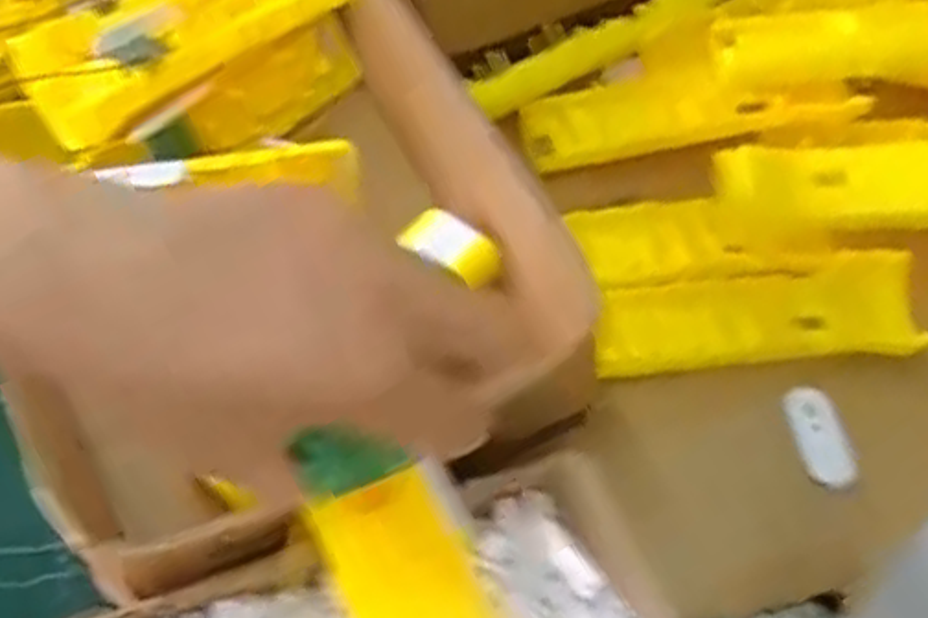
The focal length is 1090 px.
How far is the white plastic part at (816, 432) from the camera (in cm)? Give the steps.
Endpoints: (800, 387), (842, 491)
Actual size: about 5.0 cm
Apparent size = sqrt((842 - 800)^2 + (491 - 387)^2) = 112 px
Depth = focal length * actual size / apparent size = 1090 * 5.0 / 112 = 48.7 cm
